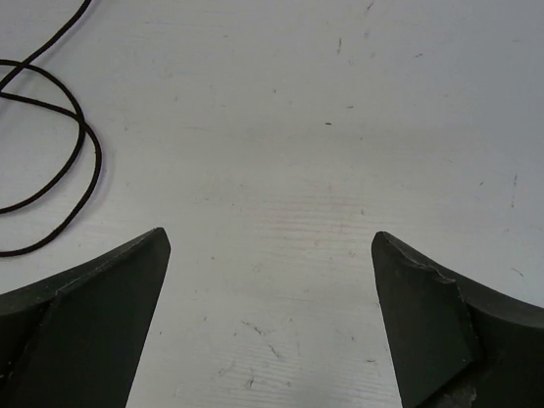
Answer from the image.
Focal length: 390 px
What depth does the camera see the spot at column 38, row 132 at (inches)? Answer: 13.0 in
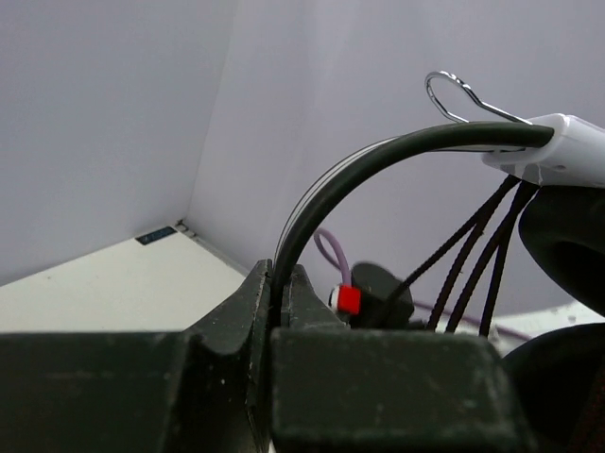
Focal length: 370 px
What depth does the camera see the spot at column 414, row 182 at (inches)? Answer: 28.3 in
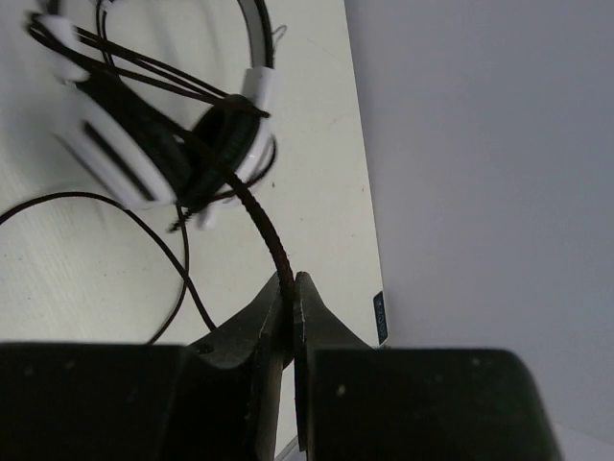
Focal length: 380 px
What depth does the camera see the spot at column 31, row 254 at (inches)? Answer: 12.5 in
